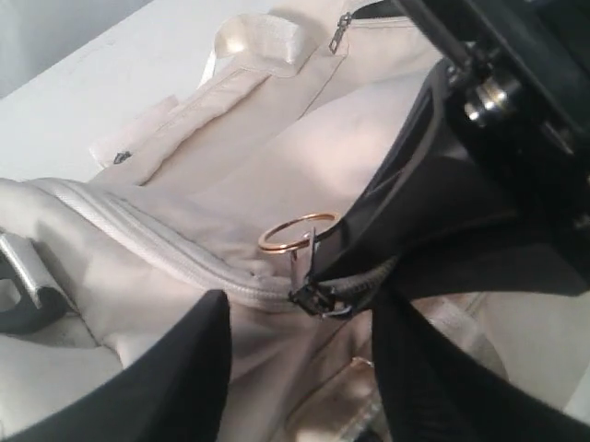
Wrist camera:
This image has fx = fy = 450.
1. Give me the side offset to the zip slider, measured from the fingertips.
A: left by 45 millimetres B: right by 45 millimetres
B
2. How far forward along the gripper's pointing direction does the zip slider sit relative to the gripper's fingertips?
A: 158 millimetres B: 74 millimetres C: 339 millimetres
C
